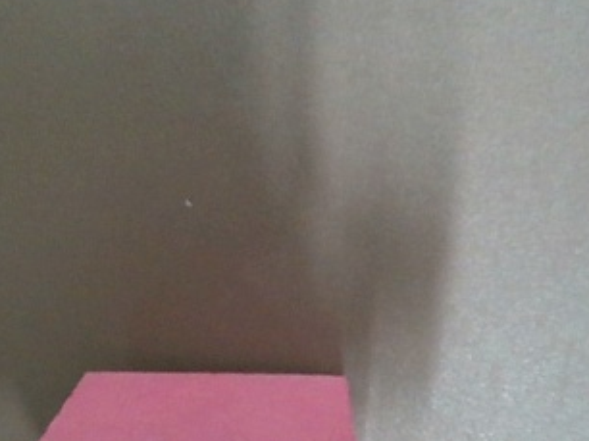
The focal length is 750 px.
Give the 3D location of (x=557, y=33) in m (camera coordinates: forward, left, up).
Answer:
(0.153, -0.051, 0.036)

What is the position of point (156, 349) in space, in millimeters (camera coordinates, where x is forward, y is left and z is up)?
(170, 32, -30)

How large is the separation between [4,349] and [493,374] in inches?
4.49

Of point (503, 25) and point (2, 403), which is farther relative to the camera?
point (2, 403)

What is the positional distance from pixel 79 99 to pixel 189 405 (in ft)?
0.228

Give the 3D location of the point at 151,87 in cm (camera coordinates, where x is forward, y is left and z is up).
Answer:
(16.0, 3.1, 2.8)

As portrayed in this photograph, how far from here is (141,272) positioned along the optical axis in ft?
0.549

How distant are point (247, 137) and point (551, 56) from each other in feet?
0.206

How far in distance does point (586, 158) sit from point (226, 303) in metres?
0.081

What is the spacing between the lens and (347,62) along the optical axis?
0.513ft

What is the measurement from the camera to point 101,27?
0.158 meters

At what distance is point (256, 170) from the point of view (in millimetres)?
162

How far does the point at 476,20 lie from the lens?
15.4cm

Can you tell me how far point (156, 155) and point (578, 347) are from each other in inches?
3.96

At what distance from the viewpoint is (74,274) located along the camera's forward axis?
16.8 centimetres

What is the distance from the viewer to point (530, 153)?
157 millimetres

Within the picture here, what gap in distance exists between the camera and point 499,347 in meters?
0.165

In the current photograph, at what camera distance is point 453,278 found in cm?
16.3
